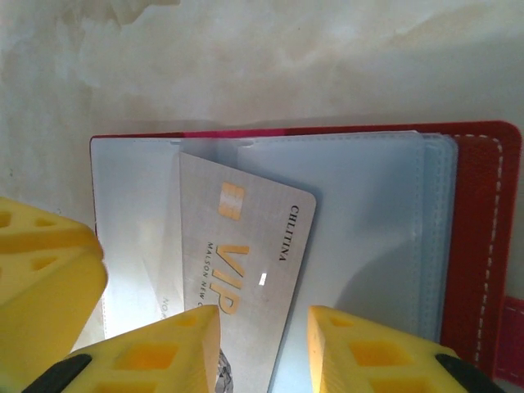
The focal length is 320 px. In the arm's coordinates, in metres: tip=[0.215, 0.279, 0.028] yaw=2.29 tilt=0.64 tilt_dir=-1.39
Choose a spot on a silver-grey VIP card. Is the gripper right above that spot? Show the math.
Silver-grey VIP card: pixel (246, 246)
Going straight down, the gripper lands at: (278, 310)
Error right in the image: about -0.011 m
Error up in the image: about 0.019 m
Image right, in the arm's axes = (cos(yaw), sin(yaw)) = (cos(2.29), sin(2.29)) = (-0.659, 0.752)
Image up, in the arm's axes = (-sin(yaw), cos(yaw)) = (-0.752, -0.659)
Move = error right * image right + error up * image up = -0.011 * (-0.659, 0.752) + 0.019 * (-0.752, -0.659) = (-0.007, -0.021) m
Goal = tip + move = (0.215, 0.279) + (-0.007, -0.021) = (0.208, 0.258) m
Length of the move = sqrt((-0.007)^2 + (-0.021)^2) = 0.022 m
Lined up (within 0.02 m)? 0.022 >= 0.02, so no
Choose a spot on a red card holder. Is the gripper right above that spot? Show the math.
Red card holder: pixel (479, 229)
Going straight down, the gripper lands at: (278, 310)
Error right in the image: about 0.050 m
Error up in the image: about 0.030 m
Image right, in the arm's axes = (cos(yaw), sin(yaw)) = (cos(2.29), sin(2.29)) = (-0.659, 0.752)
Image up, in the arm's axes = (-sin(yaw), cos(yaw)) = (-0.752, -0.659)
Move = error right * image right + error up * image up = 0.050 * (-0.659, 0.752) + 0.030 * (-0.752, -0.659) = (-0.056, 0.018) m
Goal = tip + move = (0.215, 0.279) + (-0.056, 0.018) = (0.159, 0.297) m
Length of the move = sqrt((-0.056)^2 + 0.018^2) = 0.059 m
Lined up (within 0.02 m)? 0.059 >= 0.02, so no
